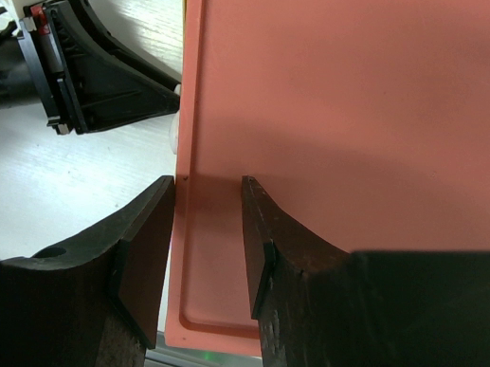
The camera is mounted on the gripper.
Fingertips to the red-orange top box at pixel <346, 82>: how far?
Estimated at 2.6 in.
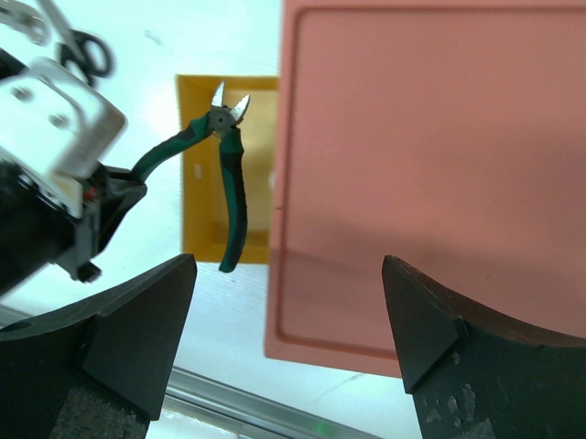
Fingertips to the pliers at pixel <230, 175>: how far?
Estimated at 5.8 in.
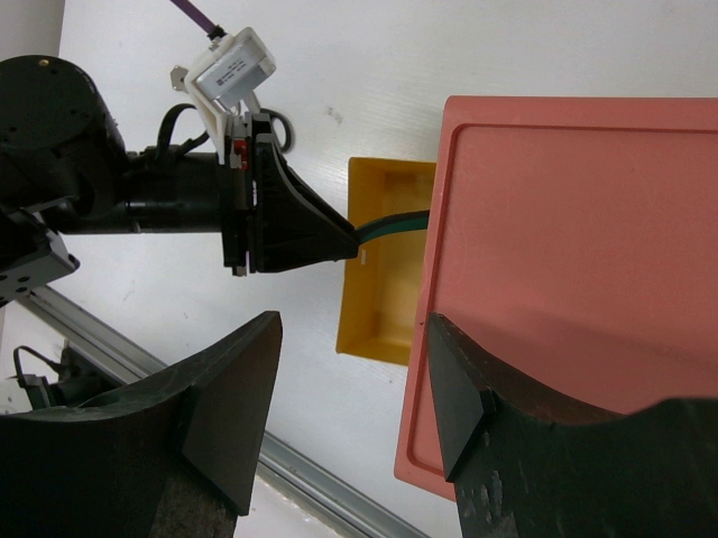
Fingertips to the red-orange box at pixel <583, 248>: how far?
Estimated at 4.0 in.
